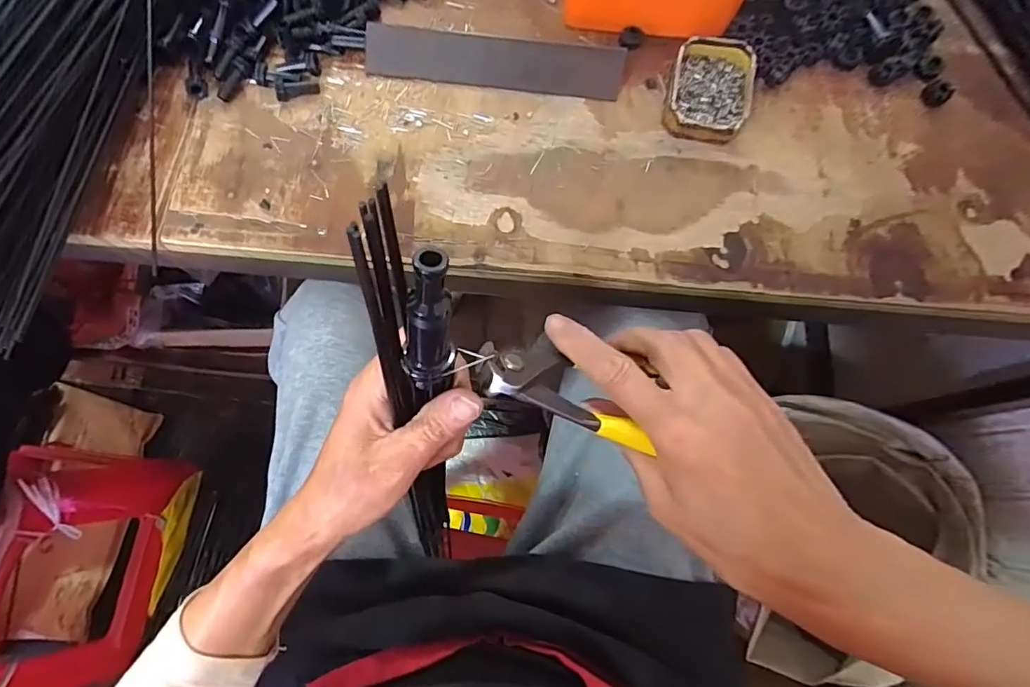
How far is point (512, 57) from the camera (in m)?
0.437
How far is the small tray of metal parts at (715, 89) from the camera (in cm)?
42.2
